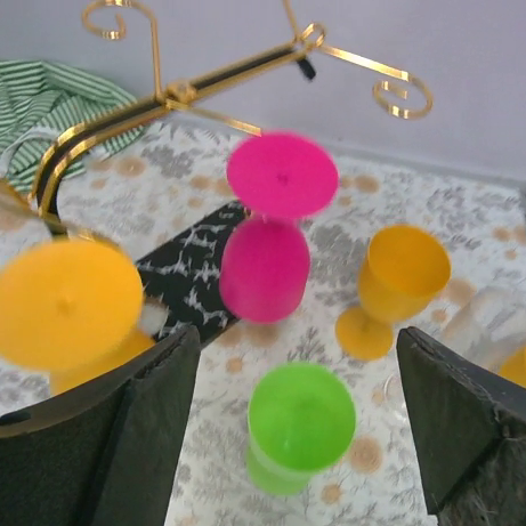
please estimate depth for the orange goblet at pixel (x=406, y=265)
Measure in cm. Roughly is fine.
46
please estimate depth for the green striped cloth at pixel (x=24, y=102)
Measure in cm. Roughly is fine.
66
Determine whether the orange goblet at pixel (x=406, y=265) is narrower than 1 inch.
Nope.
